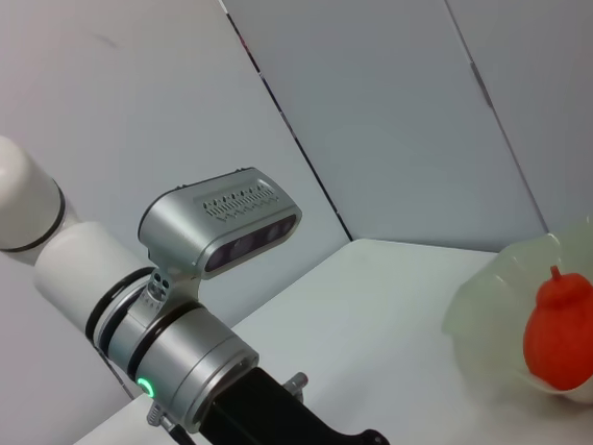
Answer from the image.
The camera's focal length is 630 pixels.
Compute the depth of point (363, 373) in camera coordinates.

~62.1 cm.

How far is point (270, 419) located from point (376, 237)?

~62.8 cm.

Which one is closer to the lens, point (445, 106) or point (376, 237), in this image?

Point (445, 106).

